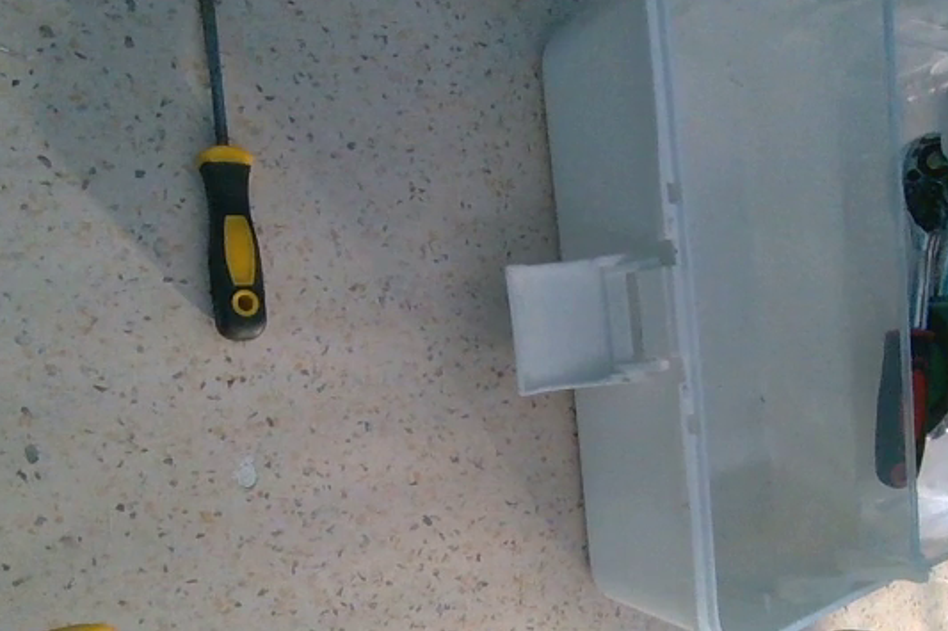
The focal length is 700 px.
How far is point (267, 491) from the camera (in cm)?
23.9
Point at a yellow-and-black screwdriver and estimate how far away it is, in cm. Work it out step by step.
Location: (223, 164)
Endpoints: (198, 166), (251, 161)
Apparent span = √((251 − 198)² + (166 − 161)²) = 53 px
Physical span ≈ 1.7 cm
Depth = focal length × physical span / apparent span = 700 × 1.7 / 53 = 22.5 cm
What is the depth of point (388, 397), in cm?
26.1
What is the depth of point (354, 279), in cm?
25.4
